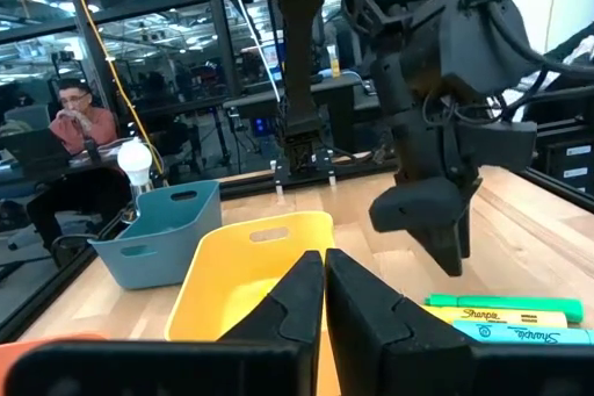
claw alignment to the yellow highlighter located at (553, 319) = 203 millimeters to the right / 138 millimeters down
the teal bin located at (149, 256) lateral offset from jaws = 185 millimeters to the left
end effector to the marker located at (499, 302) axial = 182 millimeters
the teal bin located at (149, 256) observed depth = 462 millimeters
